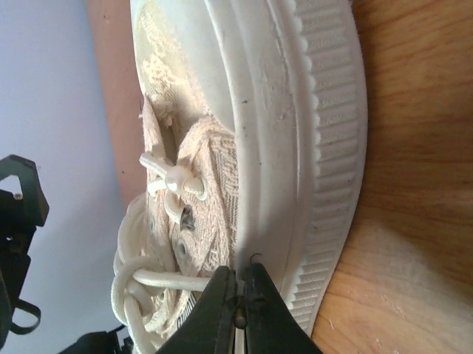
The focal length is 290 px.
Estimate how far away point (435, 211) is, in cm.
7.7
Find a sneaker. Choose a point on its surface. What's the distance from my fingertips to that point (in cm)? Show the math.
Where the fingertips would meet: at (240, 278), depth ≈ 9.5 cm
Sneaker: at (253, 158), depth ≈ 7.8 cm
Ahead = object depth − fingertip depth = 7.8 − 9.5 = -1.7 cm
Right of the fingertips ≈ 0.3 cm
Down from the fingertips ≈ -3.9 cm
Straight-line distance = √(ahead² + right² + down²) = √((-1.7)² + 0.3² + (-3.9)²) = 4.3 cm
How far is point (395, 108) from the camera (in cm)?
8.1
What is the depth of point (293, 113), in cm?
7.5
